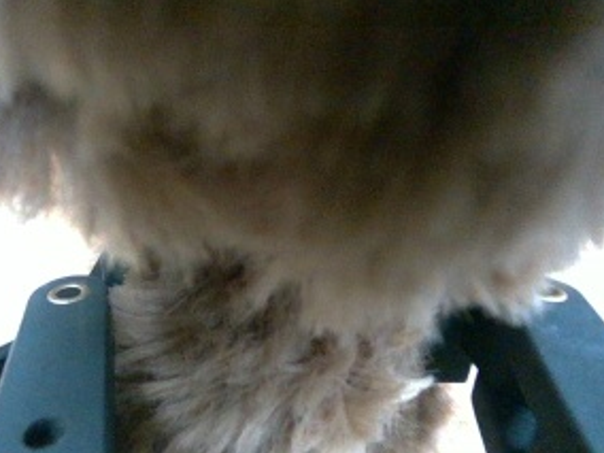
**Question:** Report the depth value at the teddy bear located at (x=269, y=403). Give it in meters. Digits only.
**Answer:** 0.069

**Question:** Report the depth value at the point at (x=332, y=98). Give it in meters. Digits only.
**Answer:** 0.051

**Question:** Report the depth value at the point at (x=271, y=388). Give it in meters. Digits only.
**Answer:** 0.070

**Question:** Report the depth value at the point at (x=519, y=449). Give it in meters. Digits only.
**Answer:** 0.073

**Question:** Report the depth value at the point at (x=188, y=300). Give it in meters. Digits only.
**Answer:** 0.071

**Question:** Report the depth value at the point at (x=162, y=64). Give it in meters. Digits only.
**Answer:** 0.049

